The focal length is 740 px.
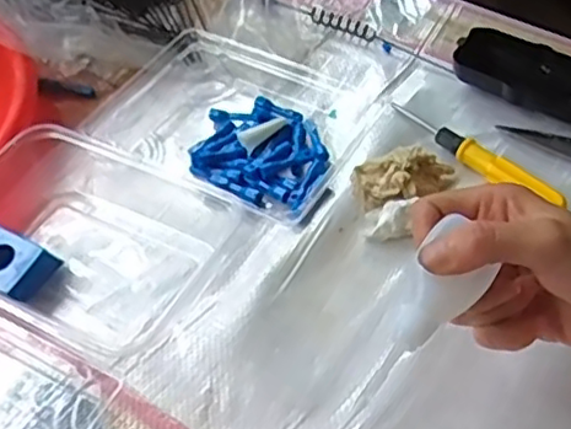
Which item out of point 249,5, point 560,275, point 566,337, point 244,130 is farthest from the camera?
point 249,5

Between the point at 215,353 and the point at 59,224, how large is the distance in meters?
0.144

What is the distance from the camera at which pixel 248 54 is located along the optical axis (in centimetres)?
53.7

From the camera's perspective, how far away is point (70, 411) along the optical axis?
40.9 cm

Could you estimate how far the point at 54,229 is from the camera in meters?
0.495

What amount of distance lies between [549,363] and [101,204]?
298 millimetres

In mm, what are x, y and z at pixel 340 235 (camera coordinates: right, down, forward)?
(35, 13, 467)

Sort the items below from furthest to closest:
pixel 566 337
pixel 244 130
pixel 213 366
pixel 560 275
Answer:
pixel 244 130 > pixel 213 366 > pixel 566 337 > pixel 560 275

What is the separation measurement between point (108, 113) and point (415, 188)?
234 millimetres

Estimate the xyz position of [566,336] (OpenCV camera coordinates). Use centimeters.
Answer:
(13.8, 6.0, 35.0)

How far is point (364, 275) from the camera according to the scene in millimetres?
448

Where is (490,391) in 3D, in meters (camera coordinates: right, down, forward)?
(0.108, 0.094, 0.384)

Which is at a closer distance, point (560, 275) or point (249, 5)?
point (560, 275)

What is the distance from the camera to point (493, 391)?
0.384 meters

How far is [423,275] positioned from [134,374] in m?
0.181

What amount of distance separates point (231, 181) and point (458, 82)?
0.184 m

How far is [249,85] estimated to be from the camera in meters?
0.547

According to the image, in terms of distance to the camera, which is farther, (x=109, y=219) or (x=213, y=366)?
(x=109, y=219)

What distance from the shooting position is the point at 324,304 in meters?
0.433

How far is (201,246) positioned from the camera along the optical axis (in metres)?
0.475

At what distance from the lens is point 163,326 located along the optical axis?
442 mm

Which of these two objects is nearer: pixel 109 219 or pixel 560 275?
pixel 560 275

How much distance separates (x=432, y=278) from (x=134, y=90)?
329mm
